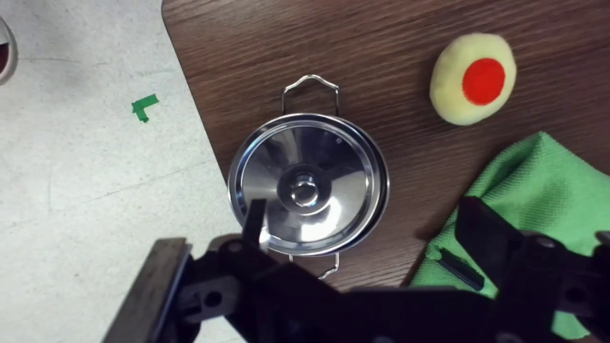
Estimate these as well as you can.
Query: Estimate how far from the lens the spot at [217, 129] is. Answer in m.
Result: 0.240 m.
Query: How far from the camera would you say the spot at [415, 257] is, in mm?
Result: 271 mm.
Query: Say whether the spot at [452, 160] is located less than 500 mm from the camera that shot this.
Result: Yes.
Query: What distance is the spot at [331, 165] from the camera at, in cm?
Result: 20.6 cm.
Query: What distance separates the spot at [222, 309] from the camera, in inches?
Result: 4.0 in.
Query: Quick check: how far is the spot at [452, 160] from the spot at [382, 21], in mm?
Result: 106 mm.
